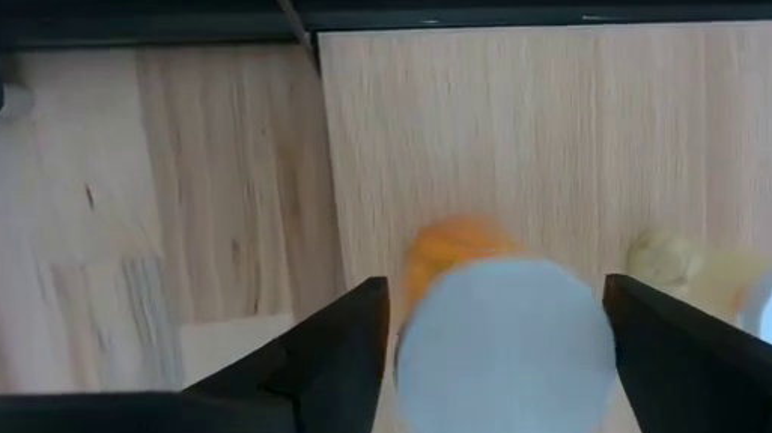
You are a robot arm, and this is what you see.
Follow the gripper's pointing line: does it get within 30 millimetres of the yellowish bottle at (748, 292)? Yes or no?
Answer:
No.
How far must you still advance to be level with the yellowish bottle at (748, 292), in millimetres?
Answer:
Roughly 9 millimetres.
how far from the orange bottle at (483, 333) are the gripper tips right now
I need it in millimetres.
Answer:
Roughly 18 millimetres.
